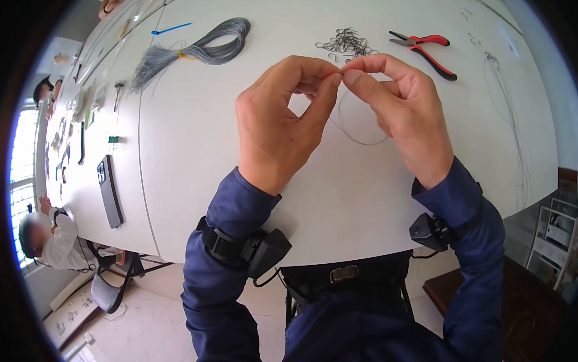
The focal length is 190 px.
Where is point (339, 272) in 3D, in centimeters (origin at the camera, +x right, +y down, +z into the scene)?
(10.7, 19.6, 36.6)

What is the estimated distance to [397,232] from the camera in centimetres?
22.2

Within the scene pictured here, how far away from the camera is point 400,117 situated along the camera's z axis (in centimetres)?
12.1

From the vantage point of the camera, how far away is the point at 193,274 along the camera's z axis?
0.198 metres

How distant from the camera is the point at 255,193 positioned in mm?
171

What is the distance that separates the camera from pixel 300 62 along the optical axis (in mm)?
118

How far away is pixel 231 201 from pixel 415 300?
4.953 feet

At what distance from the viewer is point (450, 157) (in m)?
0.122

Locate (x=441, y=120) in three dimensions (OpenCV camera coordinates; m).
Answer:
(0.128, -0.054, 0.118)

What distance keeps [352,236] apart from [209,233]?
0.174m

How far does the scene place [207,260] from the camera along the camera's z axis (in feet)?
0.635

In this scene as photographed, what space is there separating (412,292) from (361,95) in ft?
4.652

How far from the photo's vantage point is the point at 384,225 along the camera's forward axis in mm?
225

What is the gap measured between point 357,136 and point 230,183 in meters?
0.152

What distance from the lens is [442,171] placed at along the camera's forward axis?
0.125m

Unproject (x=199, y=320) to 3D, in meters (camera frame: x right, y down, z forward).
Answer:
(-0.131, 0.192, 0.194)

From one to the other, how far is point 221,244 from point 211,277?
51 mm
